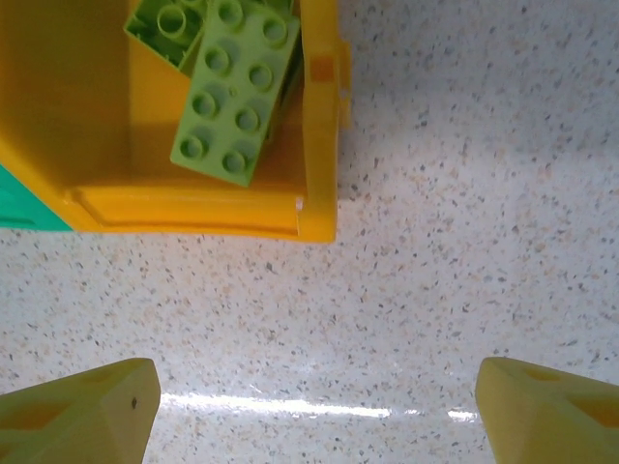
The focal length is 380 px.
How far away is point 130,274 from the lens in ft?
0.682

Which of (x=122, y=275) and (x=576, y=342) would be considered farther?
(x=122, y=275)

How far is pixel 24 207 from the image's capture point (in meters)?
0.163

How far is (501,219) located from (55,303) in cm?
24.5

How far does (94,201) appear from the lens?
0.501 feet

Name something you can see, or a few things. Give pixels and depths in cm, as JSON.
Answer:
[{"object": "yellow bin", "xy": [318, 145], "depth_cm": 11.5}]

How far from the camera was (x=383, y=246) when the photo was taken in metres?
0.186

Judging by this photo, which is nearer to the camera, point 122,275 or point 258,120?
point 258,120

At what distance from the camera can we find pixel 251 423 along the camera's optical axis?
0.682 ft

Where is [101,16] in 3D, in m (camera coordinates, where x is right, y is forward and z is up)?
(-0.094, 0.167, 0.098)

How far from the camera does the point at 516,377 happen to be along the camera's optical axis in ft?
0.254

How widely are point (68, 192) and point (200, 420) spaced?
0.464 feet

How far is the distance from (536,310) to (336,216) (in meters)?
0.113

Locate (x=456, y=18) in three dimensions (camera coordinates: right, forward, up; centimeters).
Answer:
(6.6, 16.9, 9.8)

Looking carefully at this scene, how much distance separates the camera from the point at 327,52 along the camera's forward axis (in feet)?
0.345

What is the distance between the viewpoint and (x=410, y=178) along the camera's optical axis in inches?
7.09

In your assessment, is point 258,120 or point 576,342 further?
point 576,342

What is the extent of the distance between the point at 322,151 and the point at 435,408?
149mm
